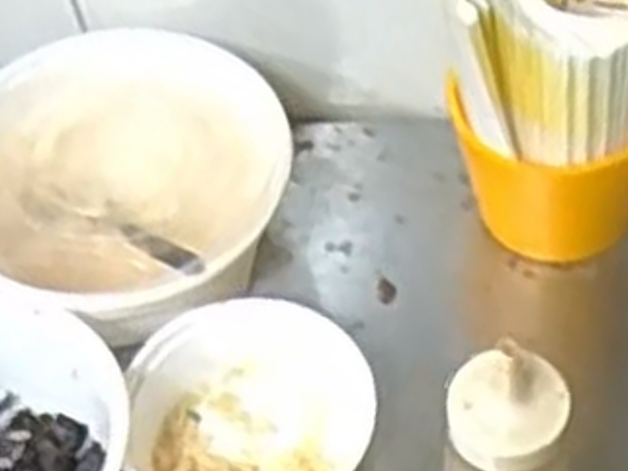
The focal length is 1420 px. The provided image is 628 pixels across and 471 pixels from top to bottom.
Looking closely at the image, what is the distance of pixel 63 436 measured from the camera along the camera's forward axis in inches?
27.40

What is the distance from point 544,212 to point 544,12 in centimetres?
13.6

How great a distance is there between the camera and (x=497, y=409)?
491 millimetres

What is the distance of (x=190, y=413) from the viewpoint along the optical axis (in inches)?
27.64

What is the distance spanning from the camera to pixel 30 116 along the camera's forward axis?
743 mm

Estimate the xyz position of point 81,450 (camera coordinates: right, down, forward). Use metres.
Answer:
(-0.109, 0.103, 0.689)

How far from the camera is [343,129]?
81.0 centimetres

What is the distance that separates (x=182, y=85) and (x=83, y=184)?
2.84 inches

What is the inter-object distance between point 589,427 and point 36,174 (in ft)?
1.005

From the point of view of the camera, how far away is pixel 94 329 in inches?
27.10

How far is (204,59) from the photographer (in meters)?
0.751

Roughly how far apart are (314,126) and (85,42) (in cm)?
13.4

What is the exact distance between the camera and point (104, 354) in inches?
26.70

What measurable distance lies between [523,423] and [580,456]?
207 millimetres

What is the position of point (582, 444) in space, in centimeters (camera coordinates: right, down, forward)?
(13.1, 10.2, 68.2)

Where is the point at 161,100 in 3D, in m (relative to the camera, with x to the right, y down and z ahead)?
(-0.076, -0.068, 0.754)

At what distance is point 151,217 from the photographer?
0.700 metres
